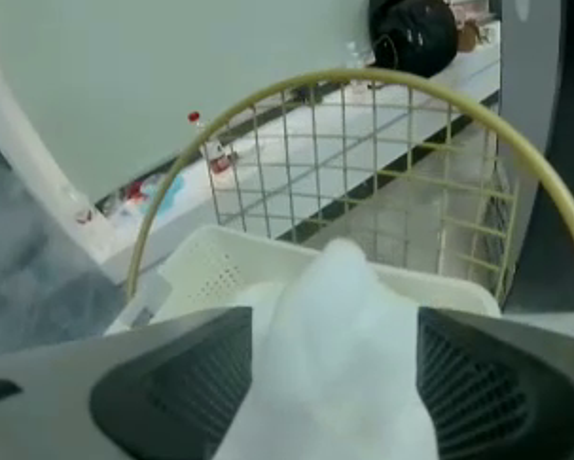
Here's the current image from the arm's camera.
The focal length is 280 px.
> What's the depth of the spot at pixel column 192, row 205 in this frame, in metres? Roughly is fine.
Roughly 0.85 m from the viewpoint.
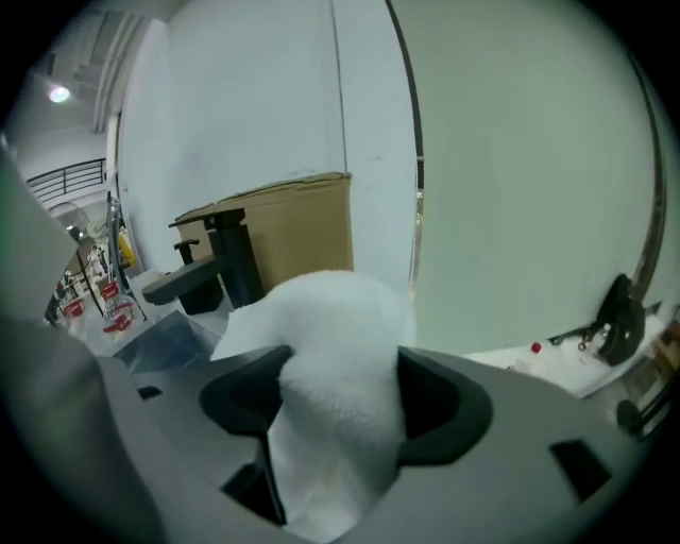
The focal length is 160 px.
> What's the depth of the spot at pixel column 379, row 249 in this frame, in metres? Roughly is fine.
Roughly 0.22 m from the viewpoint.
